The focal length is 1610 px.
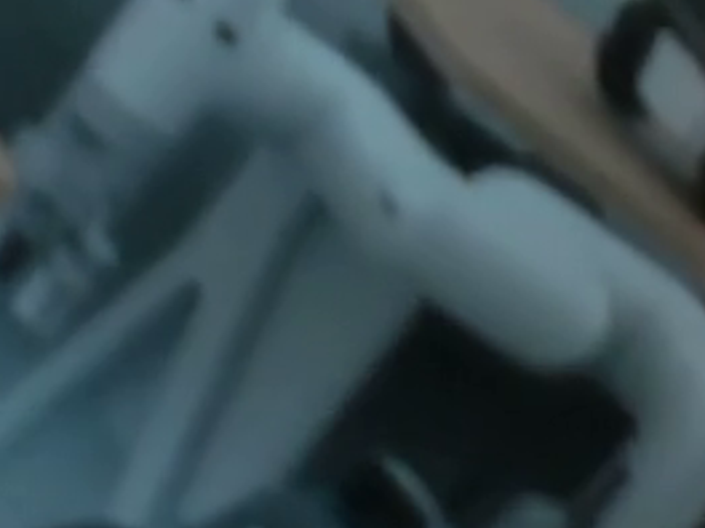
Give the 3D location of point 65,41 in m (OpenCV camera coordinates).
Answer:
(-0.019, -0.014, 0.105)

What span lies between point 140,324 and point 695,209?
0.041m

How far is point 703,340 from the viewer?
0.117m

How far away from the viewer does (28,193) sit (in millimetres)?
104

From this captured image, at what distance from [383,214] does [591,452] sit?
0.076 ft

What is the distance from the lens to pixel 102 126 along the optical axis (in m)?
0.105

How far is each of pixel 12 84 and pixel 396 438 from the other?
0.035 metres

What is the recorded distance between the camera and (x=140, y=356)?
0.348ft

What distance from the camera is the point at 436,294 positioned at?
4.30 inches

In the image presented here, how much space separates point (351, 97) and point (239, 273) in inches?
0.54

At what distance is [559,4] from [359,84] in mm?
18

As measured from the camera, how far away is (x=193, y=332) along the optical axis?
0.107 m

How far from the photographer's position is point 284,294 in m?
0.108

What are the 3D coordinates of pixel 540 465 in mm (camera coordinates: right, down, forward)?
(13, 14, 114)

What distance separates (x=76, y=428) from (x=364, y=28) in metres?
0.033

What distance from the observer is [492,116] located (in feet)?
0.375

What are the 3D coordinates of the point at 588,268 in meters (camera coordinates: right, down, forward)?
(0.016, 0.000, 0.112)

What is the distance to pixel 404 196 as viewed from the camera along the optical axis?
4.25 inches
